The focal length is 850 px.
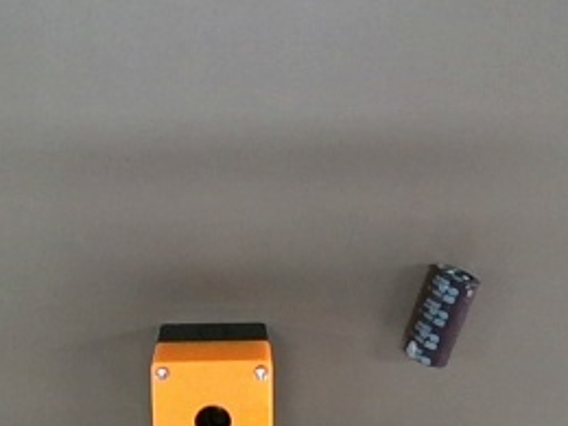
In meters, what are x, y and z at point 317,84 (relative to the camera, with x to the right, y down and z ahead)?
(0.021, -0.080, 0.526)

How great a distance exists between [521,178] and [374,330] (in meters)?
0.138

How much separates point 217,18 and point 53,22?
0.099 metres

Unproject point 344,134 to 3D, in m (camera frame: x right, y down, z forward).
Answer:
(0.038, -0.050, 0.534)

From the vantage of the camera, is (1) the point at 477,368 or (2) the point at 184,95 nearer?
(2) the point at 184,95

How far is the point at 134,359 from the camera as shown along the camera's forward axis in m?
0.562

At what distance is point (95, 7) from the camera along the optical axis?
0.505 meters

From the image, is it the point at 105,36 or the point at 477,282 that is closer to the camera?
the point at 105,36

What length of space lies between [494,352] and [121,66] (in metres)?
0.311

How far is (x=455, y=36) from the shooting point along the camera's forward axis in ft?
1.719

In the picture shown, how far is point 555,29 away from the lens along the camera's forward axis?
0.527 meters

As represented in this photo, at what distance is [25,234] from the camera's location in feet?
1.761

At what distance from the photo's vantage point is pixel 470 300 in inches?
21.52

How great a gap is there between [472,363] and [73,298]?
0.271 meters

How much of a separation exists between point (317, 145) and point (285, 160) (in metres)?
0.023

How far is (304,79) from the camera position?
0.524 meters

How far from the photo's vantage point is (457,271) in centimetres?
54.8

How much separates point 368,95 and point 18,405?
0.309 metres

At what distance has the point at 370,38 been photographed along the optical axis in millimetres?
521

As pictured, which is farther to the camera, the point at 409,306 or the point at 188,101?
the point at 409,306

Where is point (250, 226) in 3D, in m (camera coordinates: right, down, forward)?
(-0.022, 0.008, 0.545)
